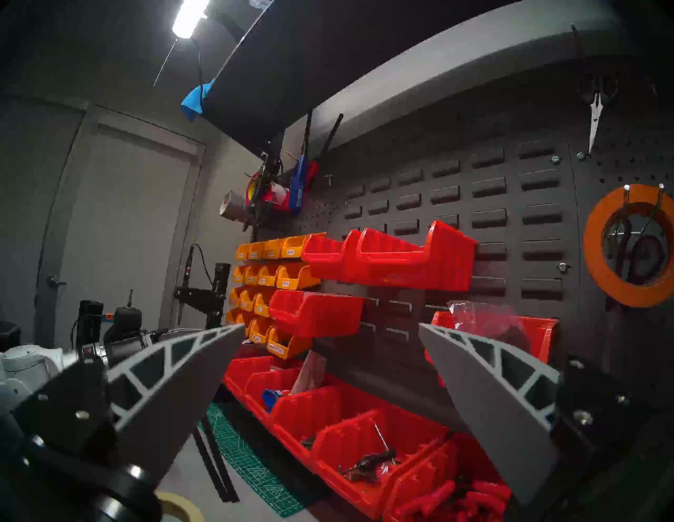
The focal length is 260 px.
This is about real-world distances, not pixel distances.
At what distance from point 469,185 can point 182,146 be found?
2.52 m

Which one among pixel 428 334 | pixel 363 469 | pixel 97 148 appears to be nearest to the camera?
pixel 428 334

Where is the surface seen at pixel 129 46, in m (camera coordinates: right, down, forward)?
(-1.765, -1.847, 1.647)

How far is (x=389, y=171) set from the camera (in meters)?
0.54

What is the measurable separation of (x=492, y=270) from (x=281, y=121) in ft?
2.77

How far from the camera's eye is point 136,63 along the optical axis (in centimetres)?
181.8

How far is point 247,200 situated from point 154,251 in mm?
1732

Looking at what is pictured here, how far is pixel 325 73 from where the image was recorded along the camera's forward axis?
64.7cm

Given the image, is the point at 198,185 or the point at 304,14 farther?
the point at 198,185

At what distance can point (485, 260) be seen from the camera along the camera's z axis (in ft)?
1.18

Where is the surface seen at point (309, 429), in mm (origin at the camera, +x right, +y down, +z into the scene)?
(-38, 276, 389)

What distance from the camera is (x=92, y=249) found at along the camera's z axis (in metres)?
1.70

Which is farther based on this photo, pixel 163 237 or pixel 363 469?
pixel 163 237

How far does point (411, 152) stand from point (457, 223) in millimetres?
188

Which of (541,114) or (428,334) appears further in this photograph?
(541,114)

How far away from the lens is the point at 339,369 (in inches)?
21.13

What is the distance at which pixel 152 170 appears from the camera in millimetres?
2013

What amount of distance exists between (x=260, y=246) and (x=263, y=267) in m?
0.10

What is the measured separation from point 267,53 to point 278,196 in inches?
14.65

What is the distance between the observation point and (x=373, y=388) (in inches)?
18.34

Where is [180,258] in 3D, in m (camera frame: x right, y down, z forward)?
(-1.348, -0.002, 2.176)

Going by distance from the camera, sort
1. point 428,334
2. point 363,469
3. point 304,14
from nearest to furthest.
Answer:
1. point 428,334
2. point 363,469
3. point 304,14

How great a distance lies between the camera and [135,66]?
181.8cm
